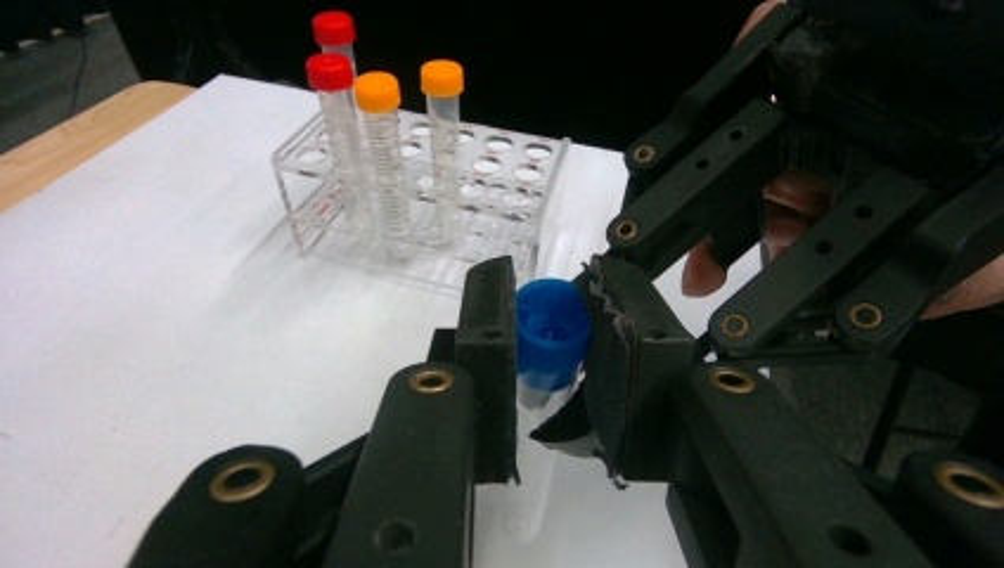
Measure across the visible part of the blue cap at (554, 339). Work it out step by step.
True size: about 2.2 cm
Edge pixels: (554, 280), (554, 389)
Size in the image = 389 - 280 = 109 px
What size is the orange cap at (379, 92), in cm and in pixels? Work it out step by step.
True size: about 2.0 cm
Edge pixels: (356, 92), (398, 92)
Size in the image = 398 - 356 = 42 px
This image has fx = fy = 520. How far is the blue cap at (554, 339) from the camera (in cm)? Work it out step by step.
Distance from the camera = focal length * true size / size in the image = 520 * 2.2 / 109 = 10.5 cm
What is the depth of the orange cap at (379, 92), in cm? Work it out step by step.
Distance from the camera = focal length * true size / size in the image = 520 * 2.0 / 42 = 24.8 cm
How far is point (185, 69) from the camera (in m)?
1.27
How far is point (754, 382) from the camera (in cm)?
6.9
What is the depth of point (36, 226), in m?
0.34
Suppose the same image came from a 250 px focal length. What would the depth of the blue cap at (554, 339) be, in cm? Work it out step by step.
Distance from the camera = focal length * true size / size in the image = 250 * 2.2 / 109 = 5.0 cm
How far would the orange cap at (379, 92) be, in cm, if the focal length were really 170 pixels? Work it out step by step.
Distance from the camera = focal length * true size / size in the image = 170 * 2.0 / 42 = 8.1 cm
